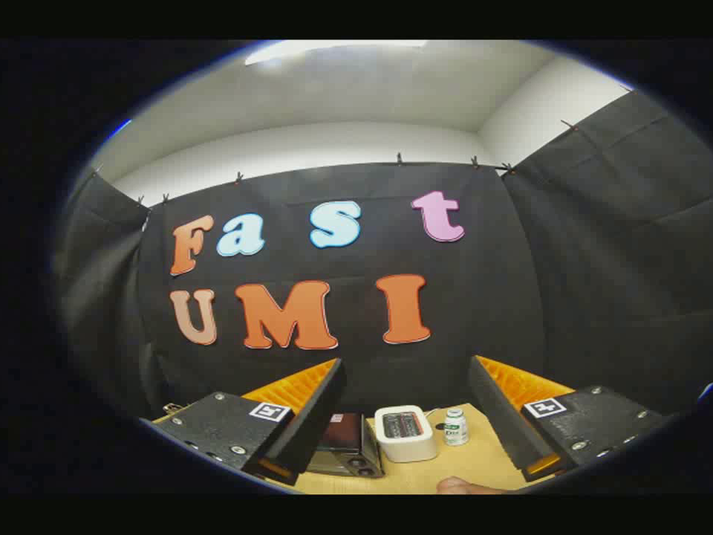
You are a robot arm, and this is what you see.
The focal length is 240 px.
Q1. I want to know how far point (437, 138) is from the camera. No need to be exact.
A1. Looks like 1.73 meters.

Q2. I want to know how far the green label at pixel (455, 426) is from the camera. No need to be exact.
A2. Looks like 0.47 meters.

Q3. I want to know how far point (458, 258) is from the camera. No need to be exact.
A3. Looks like 0.82 meters.

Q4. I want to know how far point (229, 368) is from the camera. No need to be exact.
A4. Looks like 0.75 meters.

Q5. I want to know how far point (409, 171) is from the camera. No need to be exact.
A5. Looks like 0.92 meters.

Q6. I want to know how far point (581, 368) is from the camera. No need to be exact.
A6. Looks like 0.53 meters.

